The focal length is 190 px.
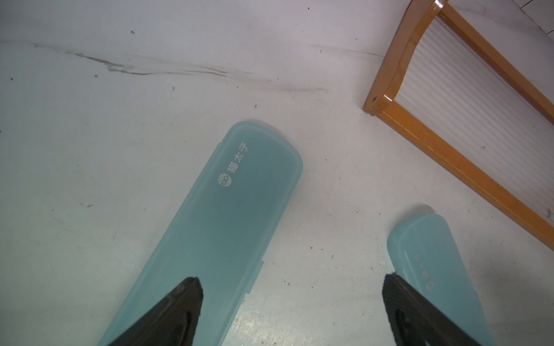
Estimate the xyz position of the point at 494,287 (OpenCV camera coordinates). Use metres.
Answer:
(0.264, 0.134, 0.243)

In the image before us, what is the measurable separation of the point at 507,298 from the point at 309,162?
1.016ft

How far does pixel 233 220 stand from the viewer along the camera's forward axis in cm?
15.3

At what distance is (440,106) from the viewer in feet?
0.80

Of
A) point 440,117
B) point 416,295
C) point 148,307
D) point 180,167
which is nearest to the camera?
point 416,295

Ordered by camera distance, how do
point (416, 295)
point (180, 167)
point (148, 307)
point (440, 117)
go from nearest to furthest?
point (416, 295), point (148, 307), point (180, 167), point (440, 117)

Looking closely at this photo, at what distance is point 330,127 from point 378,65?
0.341ft

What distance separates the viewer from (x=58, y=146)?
143 millimetres

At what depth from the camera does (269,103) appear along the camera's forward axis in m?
0.19

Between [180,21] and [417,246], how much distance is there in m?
0.31

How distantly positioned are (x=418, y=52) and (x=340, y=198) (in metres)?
0.20

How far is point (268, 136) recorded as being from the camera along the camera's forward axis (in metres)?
0.17

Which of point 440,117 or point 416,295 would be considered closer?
point 416,295

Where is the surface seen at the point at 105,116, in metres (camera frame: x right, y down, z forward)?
(-0.142, -0.042, 0.153)

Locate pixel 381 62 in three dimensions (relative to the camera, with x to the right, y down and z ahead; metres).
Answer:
(0.116, -0.126, 0.235)

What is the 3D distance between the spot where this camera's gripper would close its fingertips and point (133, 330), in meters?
0.06

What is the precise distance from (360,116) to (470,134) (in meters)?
0.16

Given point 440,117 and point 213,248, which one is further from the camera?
point 440,117

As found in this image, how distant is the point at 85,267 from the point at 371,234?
0.24m

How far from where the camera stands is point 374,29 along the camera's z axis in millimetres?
237

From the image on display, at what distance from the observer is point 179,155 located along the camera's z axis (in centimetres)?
16.4

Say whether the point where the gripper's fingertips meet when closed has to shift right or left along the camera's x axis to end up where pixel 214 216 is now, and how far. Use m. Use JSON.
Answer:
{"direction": "left", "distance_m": 0.054}

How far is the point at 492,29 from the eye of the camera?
0.991ft

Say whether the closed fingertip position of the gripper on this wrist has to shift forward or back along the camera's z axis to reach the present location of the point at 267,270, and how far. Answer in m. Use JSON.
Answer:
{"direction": "forward", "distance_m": 0.075}

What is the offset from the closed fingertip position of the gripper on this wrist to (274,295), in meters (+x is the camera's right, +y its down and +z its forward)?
(-0.009, 0.049, 0.074)

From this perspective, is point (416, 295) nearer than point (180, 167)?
Yes

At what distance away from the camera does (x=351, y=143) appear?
0.21 m
